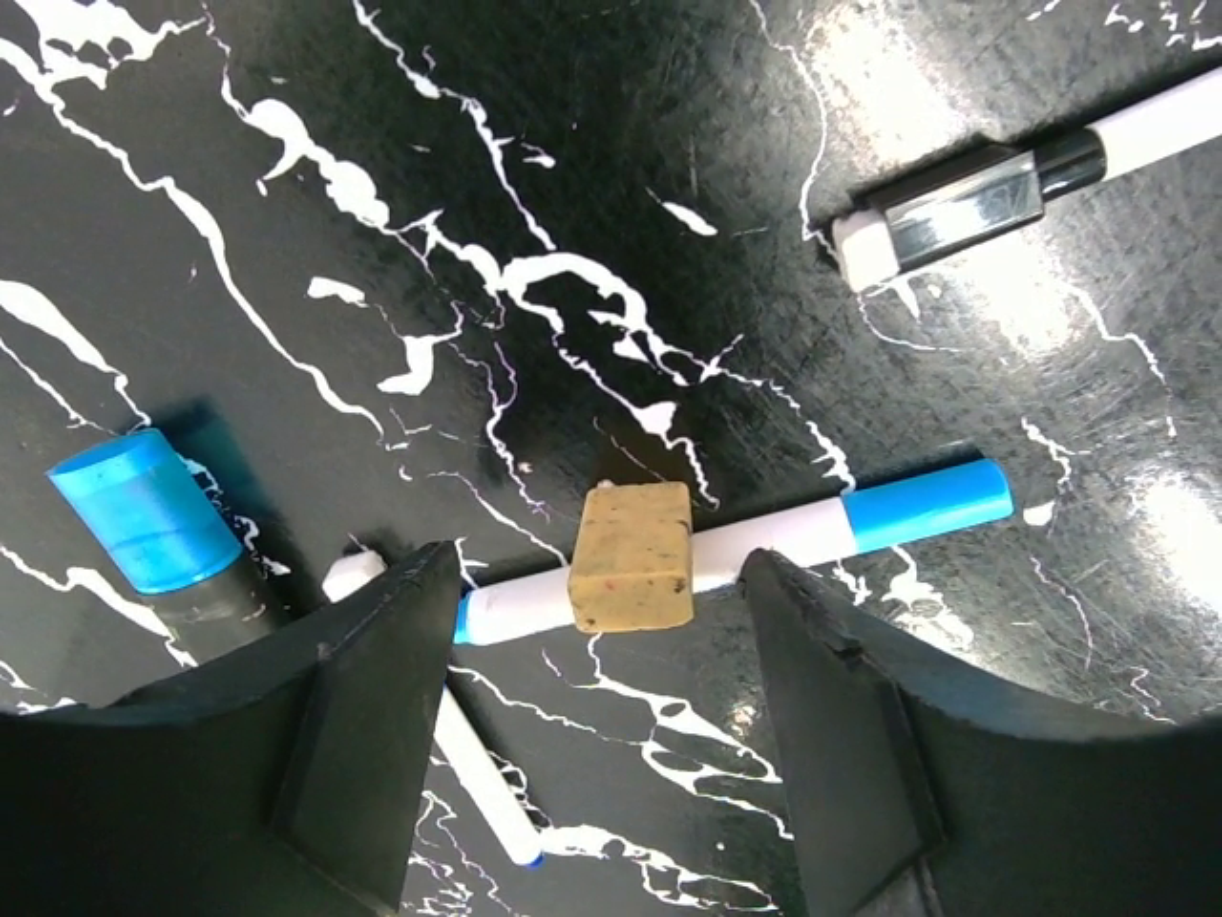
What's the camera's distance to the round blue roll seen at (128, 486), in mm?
152 millimetres
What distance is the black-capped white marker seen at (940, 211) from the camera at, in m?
0.116 metres
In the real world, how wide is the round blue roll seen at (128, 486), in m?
0.024 metres
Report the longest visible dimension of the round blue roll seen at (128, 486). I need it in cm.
3.5 centimetres
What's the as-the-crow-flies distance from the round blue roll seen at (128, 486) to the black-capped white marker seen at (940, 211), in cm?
16.2 centimetres
